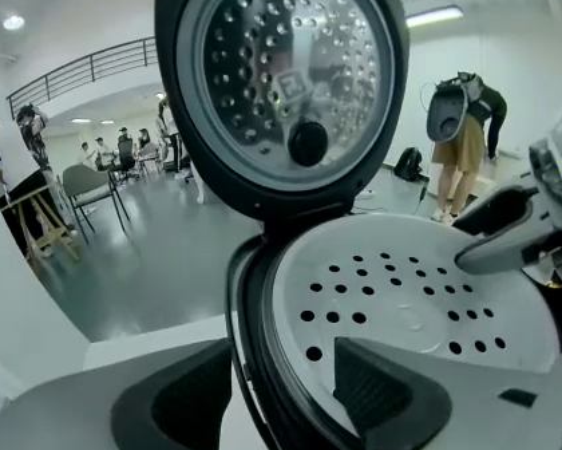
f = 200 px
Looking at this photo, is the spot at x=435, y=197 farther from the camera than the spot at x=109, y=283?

Yes.

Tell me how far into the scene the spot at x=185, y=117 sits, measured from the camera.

I'd estimate 12.8 cm.

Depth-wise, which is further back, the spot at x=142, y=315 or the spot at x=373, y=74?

The spot at x=142, y=315 is more distant.

